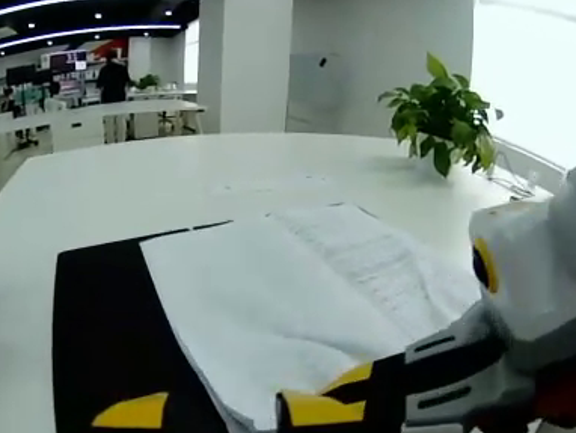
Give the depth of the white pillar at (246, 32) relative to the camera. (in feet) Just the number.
8.4
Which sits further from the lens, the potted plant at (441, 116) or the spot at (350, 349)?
potted plant at (441, 116)
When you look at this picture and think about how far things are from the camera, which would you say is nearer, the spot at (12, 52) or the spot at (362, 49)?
spot at (362, 49)
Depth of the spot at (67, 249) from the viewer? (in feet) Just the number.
1.1
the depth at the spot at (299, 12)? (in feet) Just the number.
11.8
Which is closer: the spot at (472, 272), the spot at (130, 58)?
spot at (472, 272)
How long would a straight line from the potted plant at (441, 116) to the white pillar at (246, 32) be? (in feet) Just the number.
7.7
